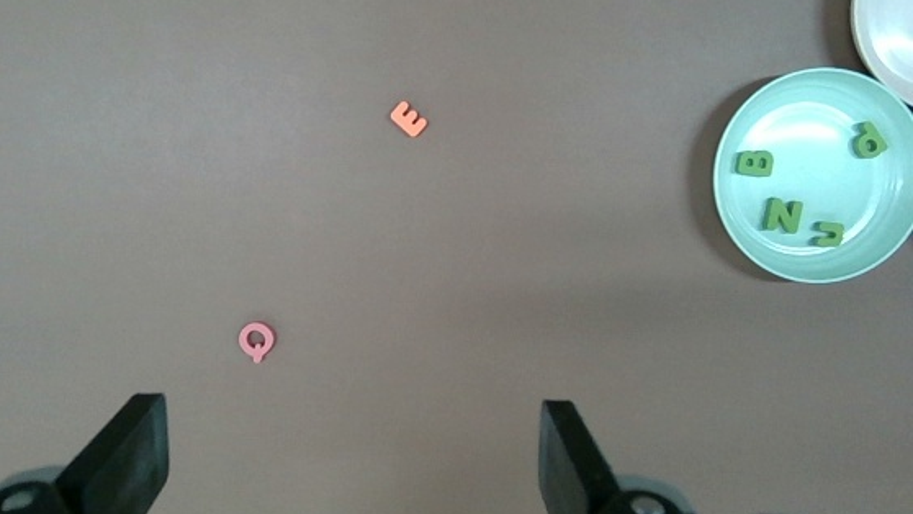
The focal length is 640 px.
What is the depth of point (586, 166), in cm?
60.6
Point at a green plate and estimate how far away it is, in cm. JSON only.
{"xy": [812, 167], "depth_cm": 60.0}
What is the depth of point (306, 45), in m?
0.602
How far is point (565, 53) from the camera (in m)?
0.601
